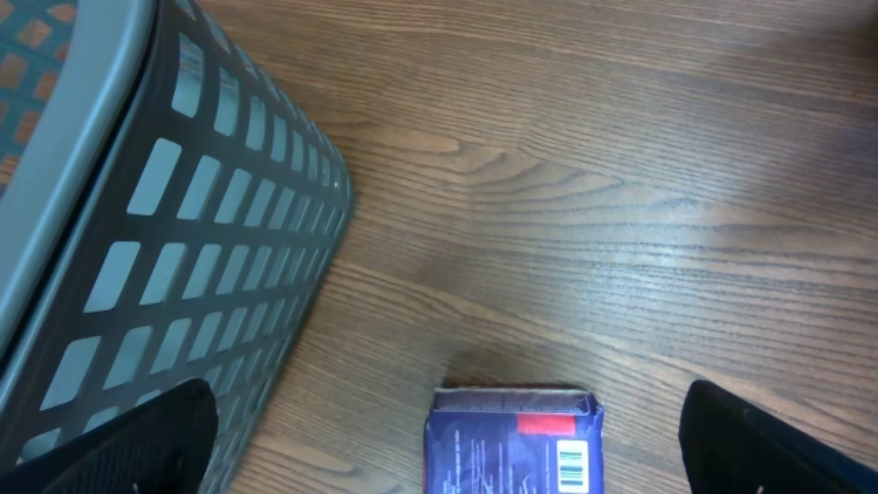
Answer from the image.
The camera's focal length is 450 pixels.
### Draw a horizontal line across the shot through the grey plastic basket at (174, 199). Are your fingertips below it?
Yes.

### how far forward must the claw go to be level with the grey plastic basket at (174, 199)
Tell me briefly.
Something like 83 millimeters.

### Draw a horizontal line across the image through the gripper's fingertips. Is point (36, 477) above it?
No.

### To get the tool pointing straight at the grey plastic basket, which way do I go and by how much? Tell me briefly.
Correction is 97 millimeters left and 17 millimeters up.

